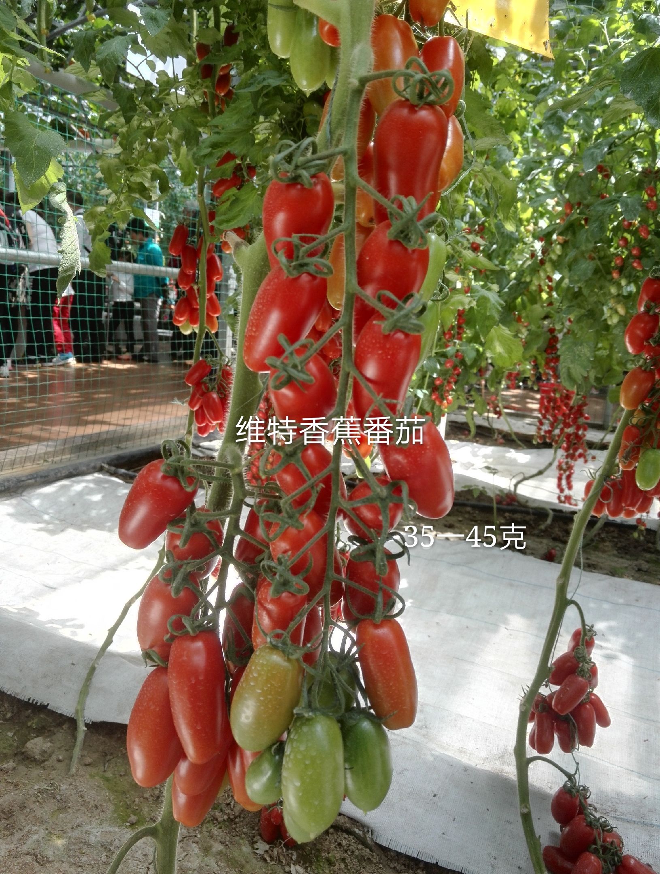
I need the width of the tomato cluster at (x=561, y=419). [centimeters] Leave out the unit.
10.8
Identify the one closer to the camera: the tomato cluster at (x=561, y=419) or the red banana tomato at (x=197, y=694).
red banana tomato
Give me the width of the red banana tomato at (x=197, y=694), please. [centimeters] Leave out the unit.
3.1
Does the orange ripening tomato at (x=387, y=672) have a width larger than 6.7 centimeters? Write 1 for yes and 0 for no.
0
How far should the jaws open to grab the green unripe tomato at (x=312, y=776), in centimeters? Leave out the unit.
3.2
